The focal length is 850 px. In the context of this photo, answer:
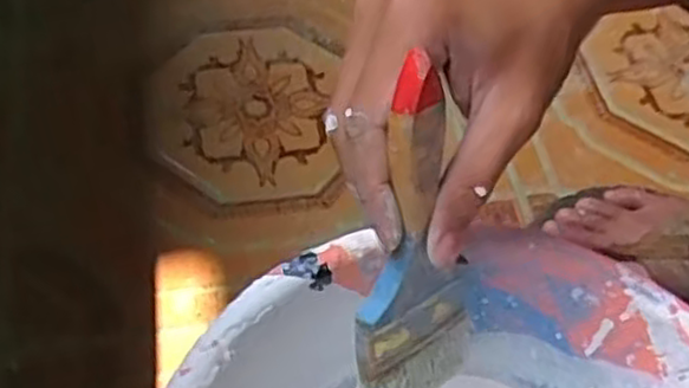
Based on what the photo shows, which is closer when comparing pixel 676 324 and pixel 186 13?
pixel 676 324

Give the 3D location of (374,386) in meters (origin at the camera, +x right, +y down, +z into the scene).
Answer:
(0.012, 0.082, 0.366)

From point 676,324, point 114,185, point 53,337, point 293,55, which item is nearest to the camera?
point 676,324

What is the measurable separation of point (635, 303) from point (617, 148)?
32.8 cm

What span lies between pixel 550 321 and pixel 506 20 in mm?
189

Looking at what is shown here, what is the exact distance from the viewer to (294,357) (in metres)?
0.424

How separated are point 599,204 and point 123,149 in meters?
0.373

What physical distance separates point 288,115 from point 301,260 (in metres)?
0.328

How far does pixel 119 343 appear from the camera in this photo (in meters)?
0.596

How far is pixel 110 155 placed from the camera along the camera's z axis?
2.170ft

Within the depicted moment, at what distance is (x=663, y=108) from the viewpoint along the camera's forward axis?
29.90 inches

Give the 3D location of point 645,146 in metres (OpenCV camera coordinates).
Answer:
(0.254, -0.041, 0.730)

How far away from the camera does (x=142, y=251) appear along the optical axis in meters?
0.629

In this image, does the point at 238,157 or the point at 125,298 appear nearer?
the point at 125,298

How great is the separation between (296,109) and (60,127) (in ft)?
0.645

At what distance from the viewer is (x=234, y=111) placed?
0.717 meters

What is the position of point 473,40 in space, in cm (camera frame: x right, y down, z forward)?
(4.8, -5.8, 32.1)

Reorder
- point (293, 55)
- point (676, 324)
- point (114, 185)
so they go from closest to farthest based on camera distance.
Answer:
point (676, 324), point (114, 185), point (293, 55)

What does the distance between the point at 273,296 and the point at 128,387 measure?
0.779ft

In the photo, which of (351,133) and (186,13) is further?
(186,13)

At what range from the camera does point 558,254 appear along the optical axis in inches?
16.80

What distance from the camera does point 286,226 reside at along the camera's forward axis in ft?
2.151

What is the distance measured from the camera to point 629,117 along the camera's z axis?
29.42 inches
